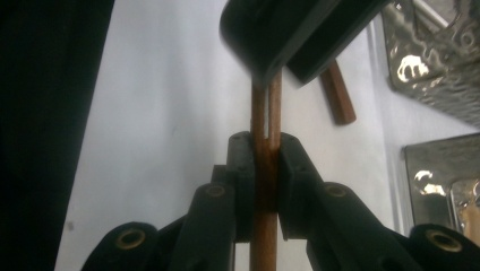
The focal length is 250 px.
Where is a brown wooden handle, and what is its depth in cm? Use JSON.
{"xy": [331, 76], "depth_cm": 18.1}
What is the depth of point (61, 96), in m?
0.101
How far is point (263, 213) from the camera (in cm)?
8.4
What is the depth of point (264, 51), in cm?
6.7
